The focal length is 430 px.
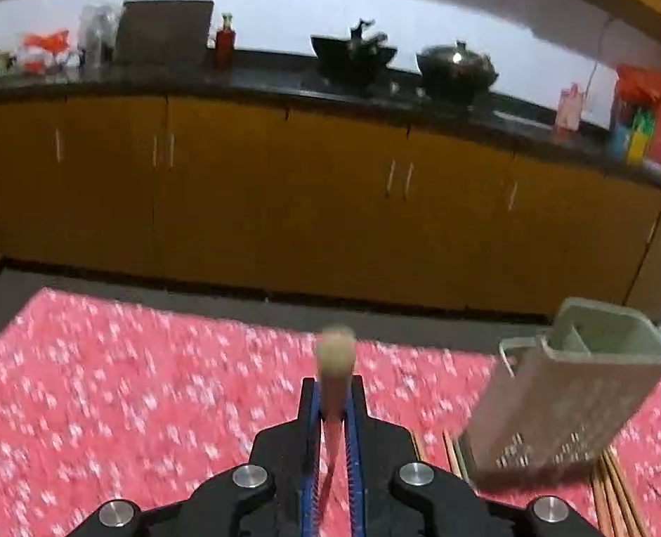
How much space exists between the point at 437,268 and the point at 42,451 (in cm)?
140.9

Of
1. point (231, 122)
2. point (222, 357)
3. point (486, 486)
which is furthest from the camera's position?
point (231, 122)

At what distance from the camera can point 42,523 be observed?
0.199 meters

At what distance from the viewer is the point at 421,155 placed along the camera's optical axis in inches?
51.66

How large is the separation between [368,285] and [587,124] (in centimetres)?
140.2

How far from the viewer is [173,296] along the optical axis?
1506 millimetres

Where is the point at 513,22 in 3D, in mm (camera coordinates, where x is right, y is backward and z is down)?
(811, -1585, -1100)

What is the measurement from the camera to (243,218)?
139.5 centimetres

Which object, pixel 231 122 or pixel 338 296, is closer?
pixel 231 122

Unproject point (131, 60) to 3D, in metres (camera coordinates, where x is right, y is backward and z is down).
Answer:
(-0.835, -1.535, -0.876)

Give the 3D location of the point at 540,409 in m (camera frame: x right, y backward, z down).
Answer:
(0.137, -0.248, 0.091)

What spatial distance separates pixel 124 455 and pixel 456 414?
0.278 m

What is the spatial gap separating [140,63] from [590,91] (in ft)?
6.775

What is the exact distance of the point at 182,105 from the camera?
1199mm

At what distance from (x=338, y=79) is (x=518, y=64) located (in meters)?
0.890

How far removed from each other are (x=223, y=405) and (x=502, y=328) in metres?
1.535

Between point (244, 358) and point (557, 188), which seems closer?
point (244, 358)

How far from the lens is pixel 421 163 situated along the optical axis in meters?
1.325

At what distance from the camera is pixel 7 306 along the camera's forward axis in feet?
4.148

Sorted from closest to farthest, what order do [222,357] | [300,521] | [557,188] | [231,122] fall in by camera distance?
[300,521] → [222,357] → [231,122] → [557,188]

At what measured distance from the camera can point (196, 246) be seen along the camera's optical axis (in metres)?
1.437

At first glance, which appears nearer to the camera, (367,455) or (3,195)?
(367,455)

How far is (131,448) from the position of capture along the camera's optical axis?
10.82 inches
